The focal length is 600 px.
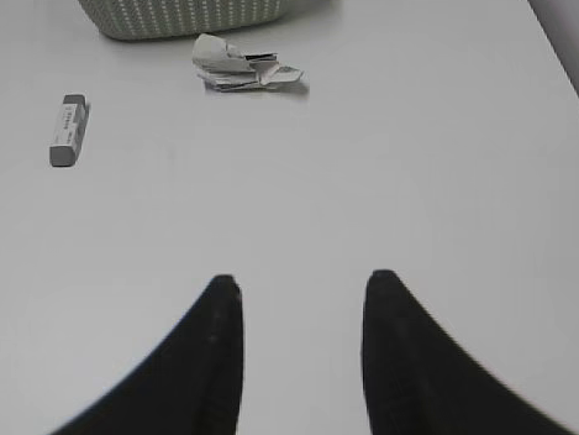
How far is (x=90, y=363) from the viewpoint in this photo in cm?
36.1

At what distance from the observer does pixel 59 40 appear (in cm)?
52.8

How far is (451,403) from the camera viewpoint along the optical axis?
0.076 m

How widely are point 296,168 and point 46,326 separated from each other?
7.64 inches

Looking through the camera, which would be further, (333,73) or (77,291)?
(333,73)

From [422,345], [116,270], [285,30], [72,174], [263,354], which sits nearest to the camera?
[422,345]

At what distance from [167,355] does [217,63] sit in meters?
0.422

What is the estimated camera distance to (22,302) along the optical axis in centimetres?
38.4

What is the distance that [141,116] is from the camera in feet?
1.559

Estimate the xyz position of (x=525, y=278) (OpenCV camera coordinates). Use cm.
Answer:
(15.2, 3.9, 38.9)

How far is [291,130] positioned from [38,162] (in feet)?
0.610

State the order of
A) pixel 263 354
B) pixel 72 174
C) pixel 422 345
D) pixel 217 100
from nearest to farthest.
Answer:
pixel 422 345, pixel 263 354, pixel 72 174, pixel 217 100

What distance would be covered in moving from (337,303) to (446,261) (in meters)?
0.079

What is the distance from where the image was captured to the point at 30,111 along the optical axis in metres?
0.478

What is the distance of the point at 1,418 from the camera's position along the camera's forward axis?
1.130 ft

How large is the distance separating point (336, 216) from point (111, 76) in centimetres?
22.8

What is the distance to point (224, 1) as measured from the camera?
502mm

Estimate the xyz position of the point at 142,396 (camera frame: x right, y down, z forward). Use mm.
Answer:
(-18, 22, 79)

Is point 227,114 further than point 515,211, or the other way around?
point 227,114

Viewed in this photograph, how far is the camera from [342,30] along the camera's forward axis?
1.751 ft

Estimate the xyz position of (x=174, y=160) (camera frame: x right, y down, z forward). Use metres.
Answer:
(-0.084, -0.042, 0.449)

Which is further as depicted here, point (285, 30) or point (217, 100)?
point (285, 30)

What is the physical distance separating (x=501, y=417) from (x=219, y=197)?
36.6cm
